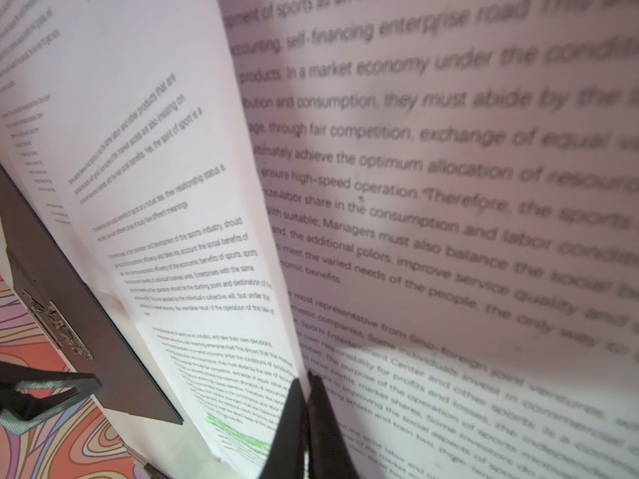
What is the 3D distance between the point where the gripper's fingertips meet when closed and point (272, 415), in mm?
78

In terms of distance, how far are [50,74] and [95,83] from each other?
42 millimetres

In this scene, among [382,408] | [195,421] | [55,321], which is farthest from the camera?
[55,321]

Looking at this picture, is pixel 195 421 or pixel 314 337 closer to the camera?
pixel 314 337

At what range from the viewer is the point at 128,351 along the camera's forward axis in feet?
0.850

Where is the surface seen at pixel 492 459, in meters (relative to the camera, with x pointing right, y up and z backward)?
(0.055, -0.065, -0.088)

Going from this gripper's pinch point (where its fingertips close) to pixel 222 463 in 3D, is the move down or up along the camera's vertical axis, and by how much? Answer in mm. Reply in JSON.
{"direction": "down", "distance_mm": 155}

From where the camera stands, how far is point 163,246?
0.422ft

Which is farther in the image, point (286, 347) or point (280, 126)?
point (286, 347)

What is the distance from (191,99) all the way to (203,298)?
3.51 inches

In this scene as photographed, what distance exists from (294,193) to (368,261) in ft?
0.096

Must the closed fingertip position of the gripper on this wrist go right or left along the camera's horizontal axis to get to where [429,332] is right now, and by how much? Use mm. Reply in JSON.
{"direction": "right", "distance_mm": 38}

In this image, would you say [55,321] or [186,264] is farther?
[55,321]

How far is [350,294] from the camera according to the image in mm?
89

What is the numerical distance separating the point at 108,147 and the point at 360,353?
0.442 feet

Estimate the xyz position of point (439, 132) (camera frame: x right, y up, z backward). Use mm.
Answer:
(25, 21, -58)

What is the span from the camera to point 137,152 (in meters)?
0.104

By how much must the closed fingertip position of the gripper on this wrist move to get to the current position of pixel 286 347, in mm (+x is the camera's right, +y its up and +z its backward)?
(-8, 5, -25)

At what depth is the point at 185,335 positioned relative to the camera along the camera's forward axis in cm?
16.8

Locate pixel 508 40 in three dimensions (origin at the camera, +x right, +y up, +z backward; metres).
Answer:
(0.032, 0.032, -0.048)

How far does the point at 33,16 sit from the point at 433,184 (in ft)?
0.556

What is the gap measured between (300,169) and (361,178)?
0.71 inches

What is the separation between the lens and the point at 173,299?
152 mm

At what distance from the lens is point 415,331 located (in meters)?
0.083

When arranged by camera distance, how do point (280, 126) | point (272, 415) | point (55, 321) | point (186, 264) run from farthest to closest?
1. point (55, 321)
2. point (272, 415)
3. point (186, 264)
4. point (280, 126)

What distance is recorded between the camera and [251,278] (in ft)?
0.357

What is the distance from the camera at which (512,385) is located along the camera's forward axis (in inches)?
2.94
